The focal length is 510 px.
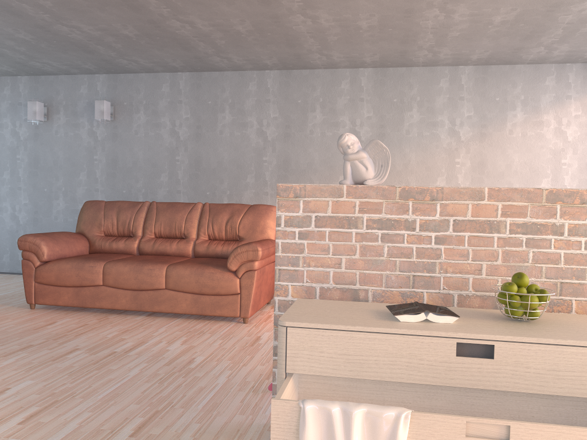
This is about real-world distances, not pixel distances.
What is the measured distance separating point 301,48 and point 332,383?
3896 millimetres

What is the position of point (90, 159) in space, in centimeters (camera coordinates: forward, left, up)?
(616, 246, 73)

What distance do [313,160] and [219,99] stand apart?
51.5 inches

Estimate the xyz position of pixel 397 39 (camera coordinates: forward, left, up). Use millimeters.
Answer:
(4557, -933, 1621)

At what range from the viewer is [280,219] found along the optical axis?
2.04m

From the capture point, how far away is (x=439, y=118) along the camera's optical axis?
5.43m

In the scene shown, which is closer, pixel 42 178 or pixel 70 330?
pixel 70 330

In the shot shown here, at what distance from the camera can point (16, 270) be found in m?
6.38

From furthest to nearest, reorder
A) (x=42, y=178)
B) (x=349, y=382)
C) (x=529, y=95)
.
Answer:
(x=42, y=178)
(x=529, y=95)
(x=349, y=382)

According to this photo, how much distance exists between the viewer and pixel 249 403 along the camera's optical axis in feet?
8.11

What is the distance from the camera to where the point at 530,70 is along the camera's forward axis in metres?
5.25

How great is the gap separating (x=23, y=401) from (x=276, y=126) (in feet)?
13.1

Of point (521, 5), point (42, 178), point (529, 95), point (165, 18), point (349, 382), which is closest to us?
point (349, 382)

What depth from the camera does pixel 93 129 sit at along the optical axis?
6.14 meters

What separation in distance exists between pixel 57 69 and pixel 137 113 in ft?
3.37

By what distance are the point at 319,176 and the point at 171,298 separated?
89.9 inches

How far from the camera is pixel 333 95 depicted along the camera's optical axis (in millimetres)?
5619

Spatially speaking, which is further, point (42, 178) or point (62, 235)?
point (42, 178)

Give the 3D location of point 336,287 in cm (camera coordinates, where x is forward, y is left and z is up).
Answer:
(200, -17, -27)

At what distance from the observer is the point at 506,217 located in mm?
1884

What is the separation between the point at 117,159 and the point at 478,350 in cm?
542

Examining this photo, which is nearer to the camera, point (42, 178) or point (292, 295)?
point (292, 295)

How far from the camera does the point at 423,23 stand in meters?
4.14
